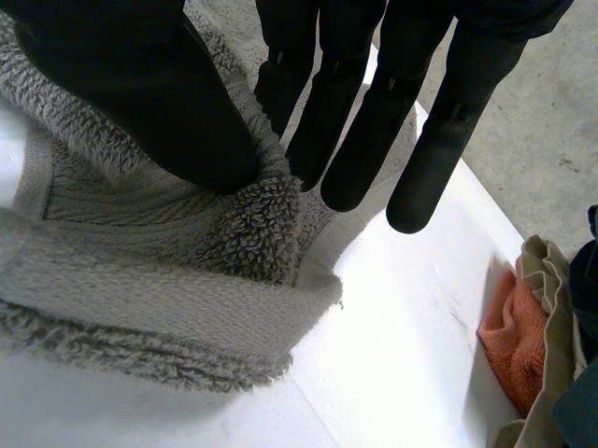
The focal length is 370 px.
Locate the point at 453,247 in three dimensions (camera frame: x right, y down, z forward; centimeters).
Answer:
(14.4, 2.4, 33.6)

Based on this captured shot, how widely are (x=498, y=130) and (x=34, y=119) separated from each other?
1.953 feet

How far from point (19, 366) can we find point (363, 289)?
0.518ft

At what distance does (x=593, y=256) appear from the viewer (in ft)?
0.790

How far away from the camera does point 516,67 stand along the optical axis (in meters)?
0.522

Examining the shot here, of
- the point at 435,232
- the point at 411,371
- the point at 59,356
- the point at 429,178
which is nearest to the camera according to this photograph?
the point at 59,356

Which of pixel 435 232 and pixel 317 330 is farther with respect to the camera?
pixel 435 232

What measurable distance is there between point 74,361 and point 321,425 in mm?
93

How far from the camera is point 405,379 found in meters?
0.189

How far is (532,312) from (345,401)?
0.199 metres

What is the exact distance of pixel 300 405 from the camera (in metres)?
0.140

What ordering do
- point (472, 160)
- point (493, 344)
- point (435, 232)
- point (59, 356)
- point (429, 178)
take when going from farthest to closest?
point (472, 160)
point (435, 232)
point (493, 344)
point (429, 178)
point (59, 356)

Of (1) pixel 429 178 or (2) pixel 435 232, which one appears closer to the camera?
(1) pixel 429 178

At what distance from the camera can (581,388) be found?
0.162m

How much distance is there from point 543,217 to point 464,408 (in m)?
0.459

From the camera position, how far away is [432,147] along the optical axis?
0.384ft

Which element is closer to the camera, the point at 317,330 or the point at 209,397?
the point at 209,397

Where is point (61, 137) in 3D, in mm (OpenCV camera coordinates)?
(-79, -28, 123)

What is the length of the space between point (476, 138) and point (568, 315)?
0.401 metres

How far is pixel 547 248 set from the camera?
0.329m

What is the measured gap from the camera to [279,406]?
5.29 inches

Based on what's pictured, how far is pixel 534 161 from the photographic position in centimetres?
54.2

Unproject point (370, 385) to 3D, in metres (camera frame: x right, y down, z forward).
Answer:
(0.035, 0.077, 0.170)
